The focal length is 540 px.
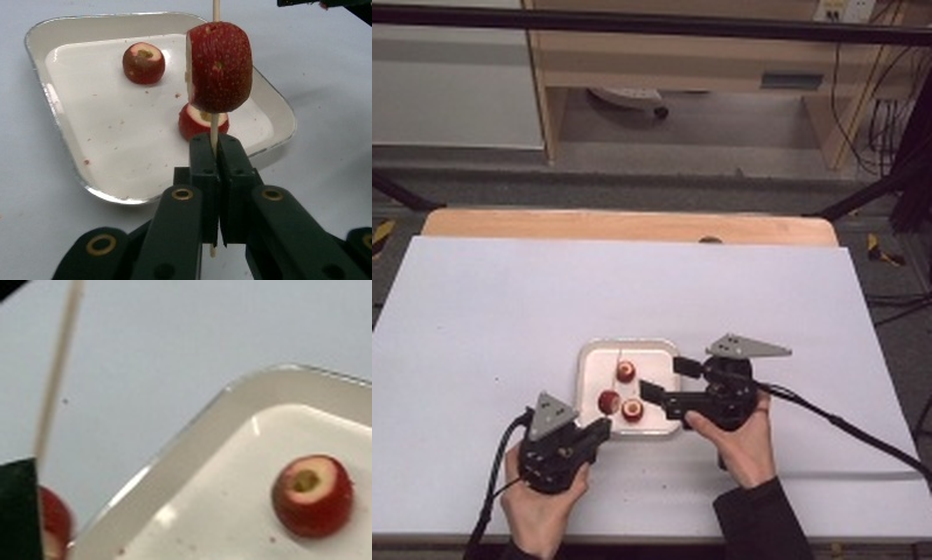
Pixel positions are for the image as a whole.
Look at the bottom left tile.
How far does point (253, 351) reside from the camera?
11.72 inches

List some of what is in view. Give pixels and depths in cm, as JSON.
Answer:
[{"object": "skewer", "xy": [63, 358], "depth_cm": 36.7}]

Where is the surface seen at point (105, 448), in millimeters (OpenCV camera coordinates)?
(-42, 15, 288)

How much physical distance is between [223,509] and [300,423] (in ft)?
0.17

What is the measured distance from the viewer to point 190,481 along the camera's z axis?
0.24 m

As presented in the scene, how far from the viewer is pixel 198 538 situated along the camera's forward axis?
0.21 m

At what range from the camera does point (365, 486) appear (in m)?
0.20

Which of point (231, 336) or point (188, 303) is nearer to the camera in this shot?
point (231, 336)

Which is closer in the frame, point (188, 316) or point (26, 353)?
point (188, 316)

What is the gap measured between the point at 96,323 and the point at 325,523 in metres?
0.27

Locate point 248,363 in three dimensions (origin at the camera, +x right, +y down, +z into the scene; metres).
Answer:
(0.033, -0.030, 0.291)

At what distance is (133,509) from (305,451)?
77 millimetres

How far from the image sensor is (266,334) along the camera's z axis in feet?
1.00

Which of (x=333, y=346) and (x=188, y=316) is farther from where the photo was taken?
(x=188, y=316)

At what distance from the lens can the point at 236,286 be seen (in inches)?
14.11

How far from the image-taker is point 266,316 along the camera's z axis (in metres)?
0.32

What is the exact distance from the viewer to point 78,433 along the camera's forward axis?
1.012 ft

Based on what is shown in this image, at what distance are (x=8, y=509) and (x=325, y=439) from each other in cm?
16.8
